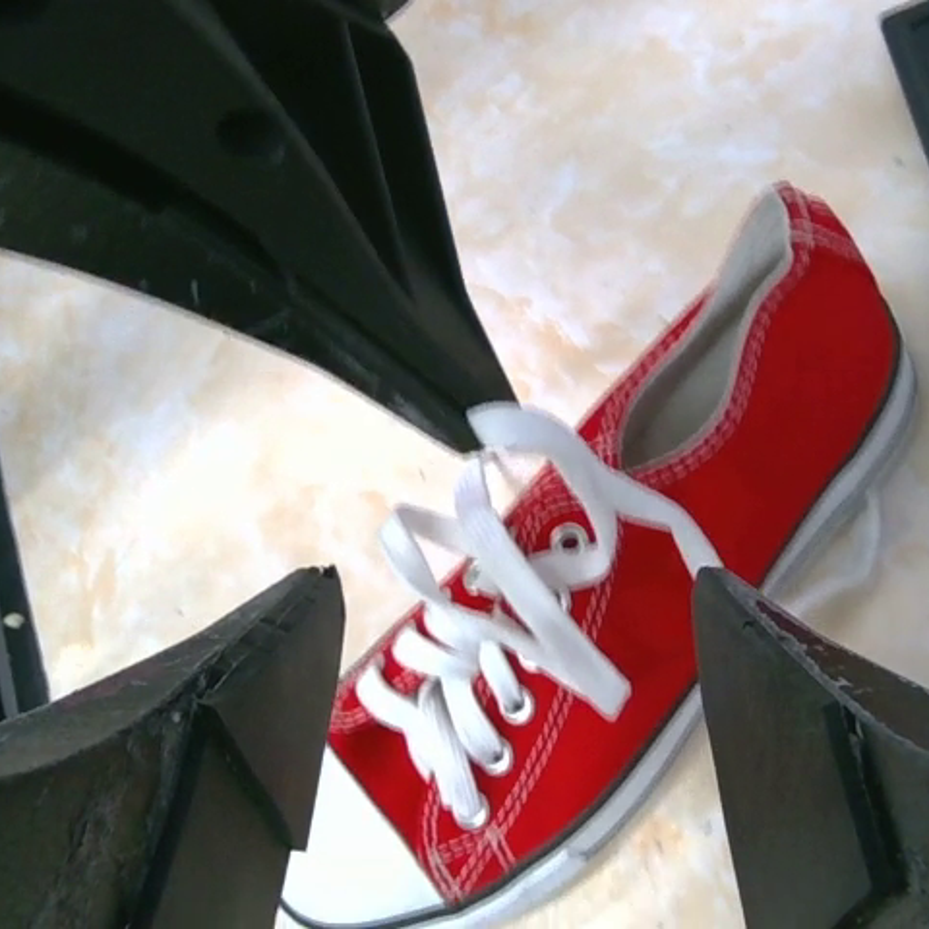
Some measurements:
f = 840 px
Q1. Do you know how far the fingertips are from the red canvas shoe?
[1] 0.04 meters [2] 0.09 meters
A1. 2

